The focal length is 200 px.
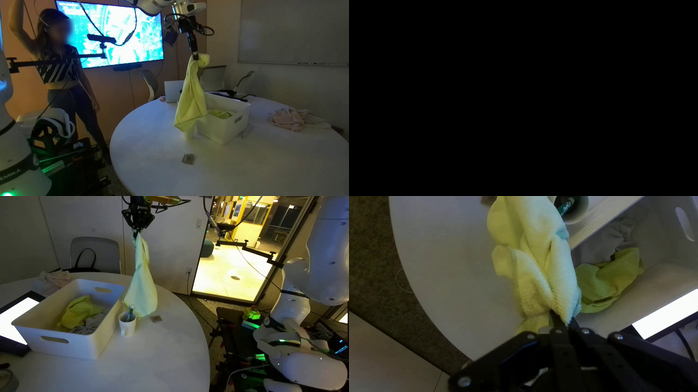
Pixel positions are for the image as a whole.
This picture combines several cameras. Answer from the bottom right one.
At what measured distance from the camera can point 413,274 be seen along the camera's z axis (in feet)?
2.135

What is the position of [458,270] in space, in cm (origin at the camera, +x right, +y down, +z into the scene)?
(-21.2, -8.1, 64.3)

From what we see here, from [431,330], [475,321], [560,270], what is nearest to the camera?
[560,270]

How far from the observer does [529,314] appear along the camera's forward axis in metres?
0.155

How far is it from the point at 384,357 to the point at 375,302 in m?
0.424

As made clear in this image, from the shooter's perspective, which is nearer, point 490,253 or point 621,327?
point 621,327

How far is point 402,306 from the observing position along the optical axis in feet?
5.118

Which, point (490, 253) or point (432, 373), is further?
point (432, 373)

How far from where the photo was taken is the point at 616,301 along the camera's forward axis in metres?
0.629

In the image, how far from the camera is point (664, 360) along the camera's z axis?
99mm

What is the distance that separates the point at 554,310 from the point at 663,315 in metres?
0.658

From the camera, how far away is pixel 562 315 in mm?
148

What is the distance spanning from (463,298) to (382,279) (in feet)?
3.614

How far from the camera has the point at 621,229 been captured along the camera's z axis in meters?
0.557

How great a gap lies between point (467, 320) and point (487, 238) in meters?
0.328

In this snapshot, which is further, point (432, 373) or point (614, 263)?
point (432, 373)

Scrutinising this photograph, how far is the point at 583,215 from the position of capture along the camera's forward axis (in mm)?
463

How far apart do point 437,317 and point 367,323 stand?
1.264 meters

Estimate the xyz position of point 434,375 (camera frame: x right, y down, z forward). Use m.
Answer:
(-0.790, 0.707, 1.760)

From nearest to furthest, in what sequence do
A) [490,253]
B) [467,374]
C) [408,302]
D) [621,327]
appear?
[467,374]
[621,327]
[490,253]
[408,302]

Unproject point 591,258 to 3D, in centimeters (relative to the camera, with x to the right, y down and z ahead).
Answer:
(19.9, -10.9, 59.4)

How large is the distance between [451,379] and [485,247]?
554 mm

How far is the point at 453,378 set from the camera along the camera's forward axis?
0.284 ft
